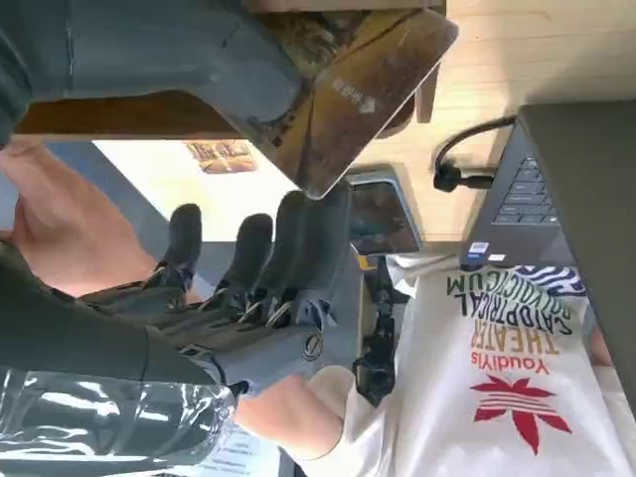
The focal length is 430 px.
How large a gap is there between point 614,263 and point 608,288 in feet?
0.053

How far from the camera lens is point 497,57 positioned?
276 millimetres

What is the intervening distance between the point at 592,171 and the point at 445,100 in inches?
4.31

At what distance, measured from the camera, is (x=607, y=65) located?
0.906ft

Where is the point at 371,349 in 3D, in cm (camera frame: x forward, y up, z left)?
(191.0, -48.9, -22.9)

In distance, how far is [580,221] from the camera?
219 mm

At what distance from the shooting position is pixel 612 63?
0.274 m

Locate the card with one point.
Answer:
(359, 93)

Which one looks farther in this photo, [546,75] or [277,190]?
[277,190]

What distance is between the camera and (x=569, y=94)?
0.298 metres

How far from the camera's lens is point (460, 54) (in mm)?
275

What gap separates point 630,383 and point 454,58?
0.672 feet

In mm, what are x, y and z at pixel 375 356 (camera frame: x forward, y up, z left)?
(1850, -503, -238)

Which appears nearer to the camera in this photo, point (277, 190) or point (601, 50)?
point (601, 50)

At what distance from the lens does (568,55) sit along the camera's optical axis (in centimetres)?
27.1

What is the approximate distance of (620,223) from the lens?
8.47 inches

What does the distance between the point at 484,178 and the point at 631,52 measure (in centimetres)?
13.3
